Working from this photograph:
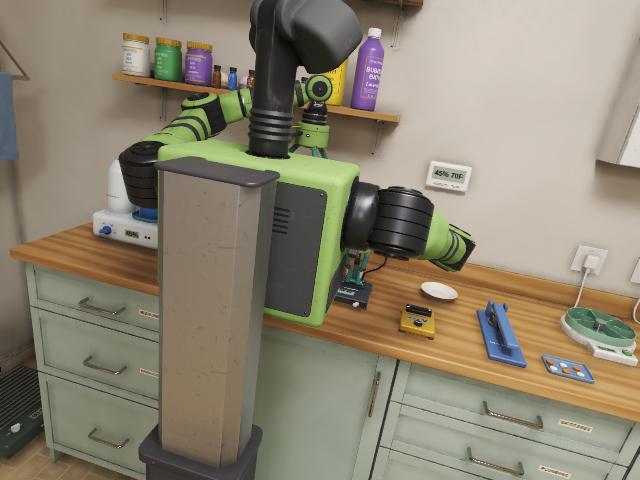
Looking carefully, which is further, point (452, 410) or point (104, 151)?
point (104, 151)

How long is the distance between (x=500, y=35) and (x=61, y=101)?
1553 millimetres

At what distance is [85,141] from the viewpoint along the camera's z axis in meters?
1.562

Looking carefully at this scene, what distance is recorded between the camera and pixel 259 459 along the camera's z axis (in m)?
1.187

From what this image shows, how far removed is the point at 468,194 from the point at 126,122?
1.249 metres

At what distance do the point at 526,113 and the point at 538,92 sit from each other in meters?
0.062

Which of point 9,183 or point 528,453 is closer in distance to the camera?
point 528,453

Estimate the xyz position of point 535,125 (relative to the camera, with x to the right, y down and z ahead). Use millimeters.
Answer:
(631, -335, 1175)

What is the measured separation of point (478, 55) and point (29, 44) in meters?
1.591

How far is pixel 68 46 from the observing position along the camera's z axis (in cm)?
146.1

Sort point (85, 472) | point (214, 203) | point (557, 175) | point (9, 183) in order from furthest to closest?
point (9, 183) → point (85, 472) → point (557, 175) → point (214, 203)

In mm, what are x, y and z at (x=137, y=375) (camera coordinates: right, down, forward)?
(-549, 408, 1206)

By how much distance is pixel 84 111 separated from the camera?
1.524 meters

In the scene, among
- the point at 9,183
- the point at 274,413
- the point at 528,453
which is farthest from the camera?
the point at 9,183

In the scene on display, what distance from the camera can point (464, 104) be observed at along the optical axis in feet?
3.948

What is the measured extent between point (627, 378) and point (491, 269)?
46.6 cm

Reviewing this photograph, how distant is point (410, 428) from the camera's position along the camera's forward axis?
3.367 ft

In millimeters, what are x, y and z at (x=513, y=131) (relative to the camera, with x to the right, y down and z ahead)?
(576, -323, 1193)

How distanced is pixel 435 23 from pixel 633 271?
37.55 inches

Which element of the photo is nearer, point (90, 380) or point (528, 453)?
point (528, 453)

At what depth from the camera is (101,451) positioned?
4.437 feet

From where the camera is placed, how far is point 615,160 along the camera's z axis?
1043 millimetres

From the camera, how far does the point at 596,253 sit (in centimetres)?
122.8
